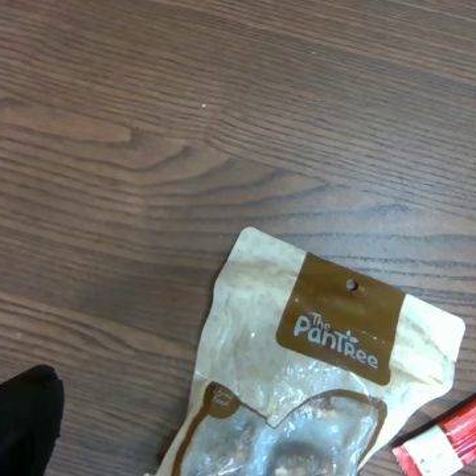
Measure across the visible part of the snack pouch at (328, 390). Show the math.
True size ~ 13.3 cm
Edges: (199, 350), (408, 415)
Size in the image = sqrt((408 - 199)**2 + (415 - 350)**2) = 219 px
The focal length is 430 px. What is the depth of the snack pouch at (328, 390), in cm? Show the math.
Depth = focal length * true size / size in the image = 430 * 13.3 / 219 = 26.1 cm
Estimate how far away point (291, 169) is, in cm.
28.4
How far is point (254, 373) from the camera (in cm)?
24.9
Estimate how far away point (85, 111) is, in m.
0.28
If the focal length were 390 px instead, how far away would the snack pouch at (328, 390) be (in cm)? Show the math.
Depth = focal length * true size / size in the image = 390 * 13.3 / 219 = 23.7 cm
